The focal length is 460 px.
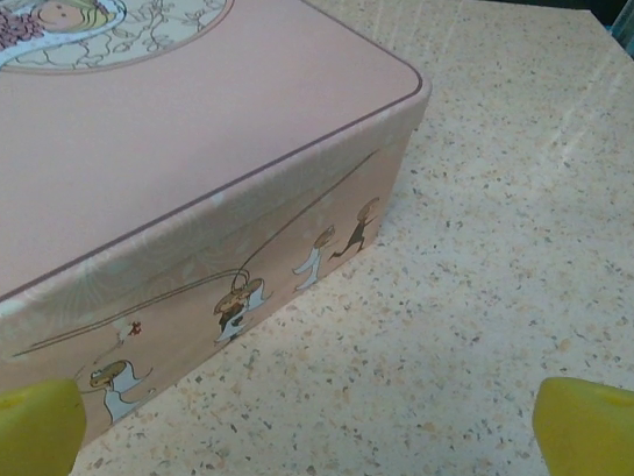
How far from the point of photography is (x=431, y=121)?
0.290 meters

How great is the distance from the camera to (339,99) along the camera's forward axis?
0.146 m

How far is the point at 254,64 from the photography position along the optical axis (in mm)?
152

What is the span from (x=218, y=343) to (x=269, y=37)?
115 mm

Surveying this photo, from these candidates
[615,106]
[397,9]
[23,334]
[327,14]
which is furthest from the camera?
[397,9]

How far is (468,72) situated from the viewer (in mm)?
334

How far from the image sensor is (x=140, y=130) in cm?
12.5

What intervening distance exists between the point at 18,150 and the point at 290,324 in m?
0.116

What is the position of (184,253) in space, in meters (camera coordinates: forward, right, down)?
(0.118, -0.035, 0.004)

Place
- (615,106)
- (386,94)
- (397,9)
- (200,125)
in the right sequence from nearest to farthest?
(200,125)
(386,94)
(615,106)
(397,9)

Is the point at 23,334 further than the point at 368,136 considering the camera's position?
No

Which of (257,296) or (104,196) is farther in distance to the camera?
(257,296)

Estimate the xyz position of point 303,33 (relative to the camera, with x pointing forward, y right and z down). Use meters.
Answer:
(0.169, -0.005, -0.077)

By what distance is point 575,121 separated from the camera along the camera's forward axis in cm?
31.0

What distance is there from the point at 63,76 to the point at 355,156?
3.73 inches

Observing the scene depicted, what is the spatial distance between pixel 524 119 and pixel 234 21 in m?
0.216

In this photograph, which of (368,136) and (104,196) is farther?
(368,136)

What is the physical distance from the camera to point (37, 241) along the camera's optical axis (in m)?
0.098

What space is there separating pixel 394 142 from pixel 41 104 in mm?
113

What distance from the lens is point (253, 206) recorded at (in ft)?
0.412

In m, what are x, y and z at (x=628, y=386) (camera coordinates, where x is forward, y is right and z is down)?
(0.190, 0.128, 0.061)

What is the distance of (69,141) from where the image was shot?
119 millimetres

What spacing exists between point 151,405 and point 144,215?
0.087 meters
